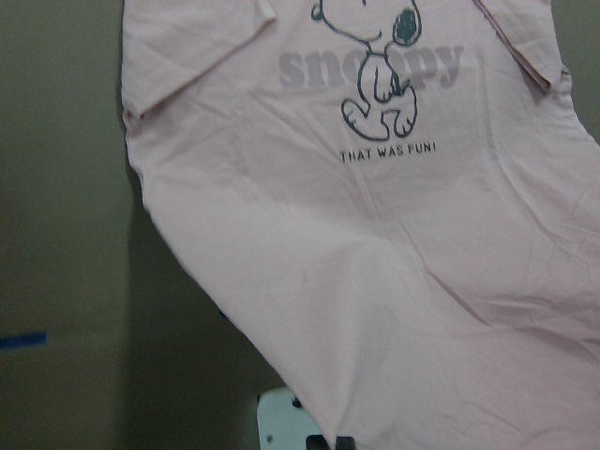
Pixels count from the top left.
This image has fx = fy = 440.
depth at the point at 489,336: 0.442 metres
the point at 112,77 range from camera: 0.383 metres
the point at 203,189 camera distance: 0.392 metres
the point at 382,152 z distance from camera: 0.447 metres
